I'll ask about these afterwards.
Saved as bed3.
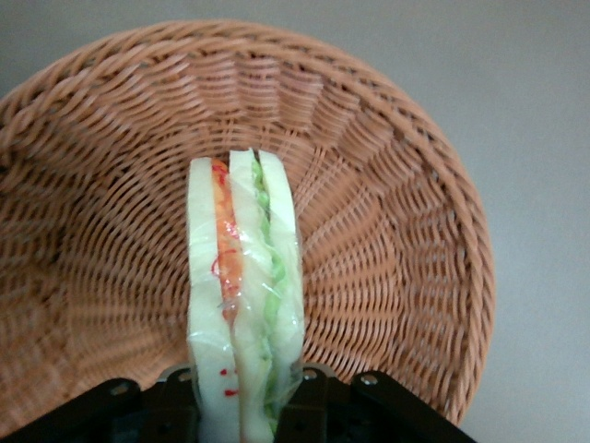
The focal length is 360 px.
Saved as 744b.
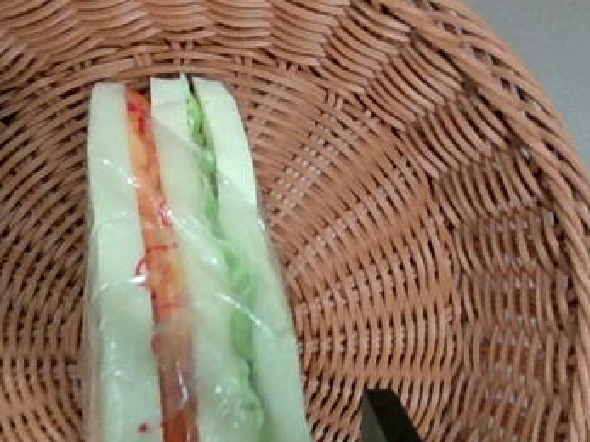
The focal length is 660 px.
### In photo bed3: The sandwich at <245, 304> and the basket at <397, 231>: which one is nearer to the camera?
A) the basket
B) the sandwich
B

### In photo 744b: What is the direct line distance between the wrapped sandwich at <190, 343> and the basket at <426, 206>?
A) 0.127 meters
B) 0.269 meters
A

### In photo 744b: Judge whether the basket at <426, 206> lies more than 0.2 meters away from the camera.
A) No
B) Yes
B

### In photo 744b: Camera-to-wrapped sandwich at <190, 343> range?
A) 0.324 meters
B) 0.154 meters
B

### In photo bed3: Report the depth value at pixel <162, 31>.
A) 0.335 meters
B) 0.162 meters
B

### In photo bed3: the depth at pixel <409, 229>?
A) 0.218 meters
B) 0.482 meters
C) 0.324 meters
A

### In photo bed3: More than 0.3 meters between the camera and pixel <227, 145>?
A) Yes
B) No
B

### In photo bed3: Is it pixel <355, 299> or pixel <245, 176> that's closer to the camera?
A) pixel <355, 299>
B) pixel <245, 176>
B

